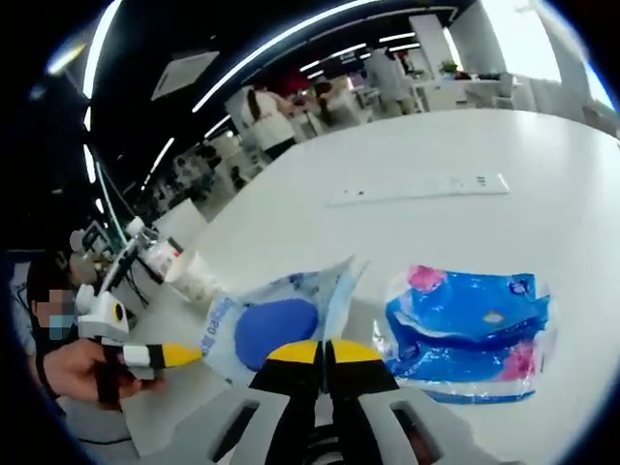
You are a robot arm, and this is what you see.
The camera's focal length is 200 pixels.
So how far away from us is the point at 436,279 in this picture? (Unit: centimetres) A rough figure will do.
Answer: Seen from the camera, the point at 436,279 lies at a depth of 15 centimetres.
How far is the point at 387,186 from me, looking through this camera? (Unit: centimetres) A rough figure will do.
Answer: Along the camera's viewing axis, the point at 387,186 is 31 centimetres out.
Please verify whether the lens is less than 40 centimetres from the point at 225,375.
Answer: yes
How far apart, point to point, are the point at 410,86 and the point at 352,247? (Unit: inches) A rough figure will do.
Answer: distance from the point at 410,86 to the point at 352,247 is roughly 106 inches
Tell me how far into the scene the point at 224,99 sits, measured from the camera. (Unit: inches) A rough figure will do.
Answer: The distance between the lens and the point at 224,99 is 129 inches.
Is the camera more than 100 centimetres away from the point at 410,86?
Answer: yes
